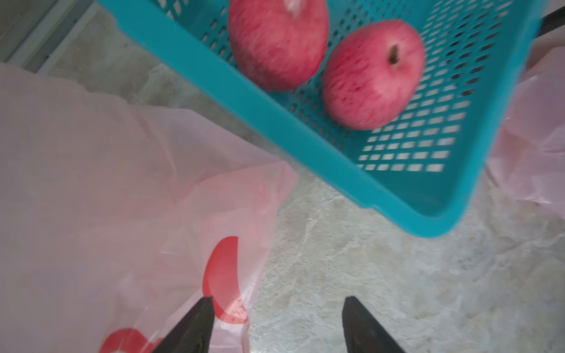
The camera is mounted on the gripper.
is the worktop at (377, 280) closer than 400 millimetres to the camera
Yes
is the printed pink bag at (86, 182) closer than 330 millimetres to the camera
Yes
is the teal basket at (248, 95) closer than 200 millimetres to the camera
Yes
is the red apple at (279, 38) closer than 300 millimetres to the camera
Yes
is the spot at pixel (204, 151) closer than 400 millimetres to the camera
Yes
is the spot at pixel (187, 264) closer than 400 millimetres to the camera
Yes
